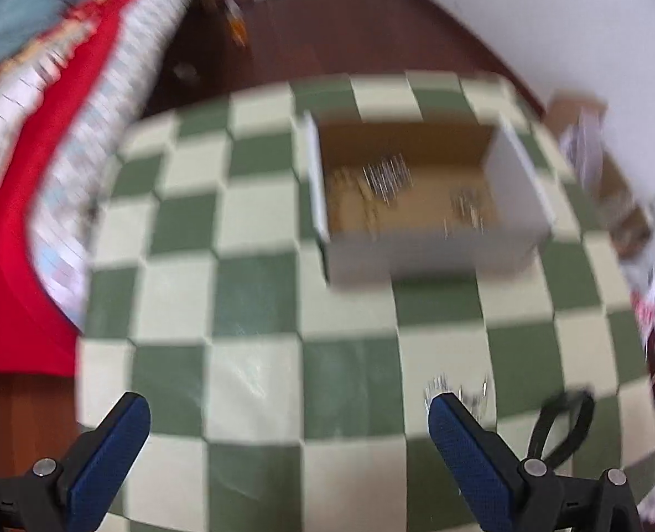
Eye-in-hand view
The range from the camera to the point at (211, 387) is 24cm.
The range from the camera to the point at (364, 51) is 118cm.
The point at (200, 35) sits 138cm from the camera.
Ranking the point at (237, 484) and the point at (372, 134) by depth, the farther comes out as the point at (372, 134).
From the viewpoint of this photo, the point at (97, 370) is 24cm away.
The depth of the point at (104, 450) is 6cm.
